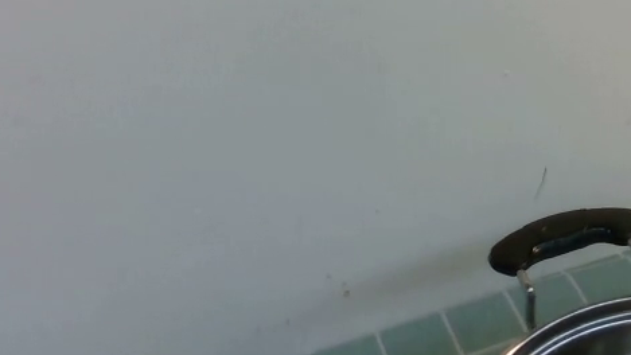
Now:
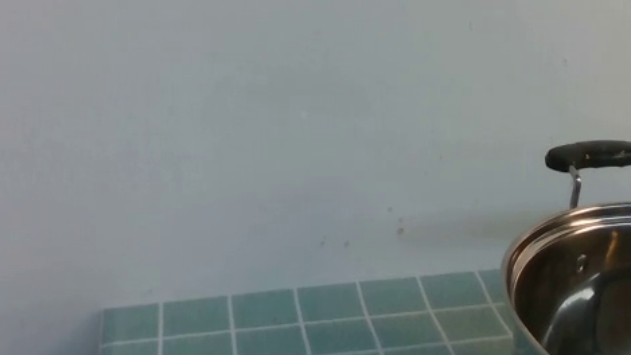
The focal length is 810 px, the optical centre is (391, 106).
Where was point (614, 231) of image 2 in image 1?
[584, 335]
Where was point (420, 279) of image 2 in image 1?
[380, 335]
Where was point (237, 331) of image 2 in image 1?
out of view
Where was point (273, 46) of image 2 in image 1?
[135, 155]
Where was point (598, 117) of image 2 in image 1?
[556, 126]
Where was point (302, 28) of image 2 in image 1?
[165, 127]
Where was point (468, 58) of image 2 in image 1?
[385, 105]
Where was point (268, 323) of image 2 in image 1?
out of view
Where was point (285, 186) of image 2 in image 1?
[197, 290]
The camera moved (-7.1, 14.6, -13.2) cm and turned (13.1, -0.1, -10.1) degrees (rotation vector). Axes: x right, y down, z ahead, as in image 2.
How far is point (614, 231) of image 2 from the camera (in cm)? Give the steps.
Same point in image 1: (584, 335)
Lens distortion: small
Corrected for the turn = (584, 335) rotated by (-13.1, 0.1, 10.1) degrees = (541, 587)
Disparity in y = 587 − 231 = 356 px
Pixels from centre = 587 − 106 = 481 px
Depth = (focal length × move down − pixels from centre × move ahead) ÷ disparity = (810 × 14.6 − 481 × (-13.2)) ÷ 356 = (11826 − (-6349.2)) ÷ 356 = 18175.2 ÷ 356 = 51.1 cm
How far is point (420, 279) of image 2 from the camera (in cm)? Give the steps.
Same point in image 1: (380, 335)
Lens distortion: small
Corrected for the turn = (380, 335) rotated by (-13.1, 0.1, 10.1) degrees = (319, 546)
Disparity in y = 546 − 279 = 267 px
Pixels from centre = 546 − 106 = 440 px
Depth = (focal length × move down − pixels from centre × move ahead) ÷ disparity = (810 × 14.6 − 440 × (-13.2)) ÷ 267 = (11826 − (-5808)) ÷ 267 = 17634 ÷ 267 = 66.0 cm
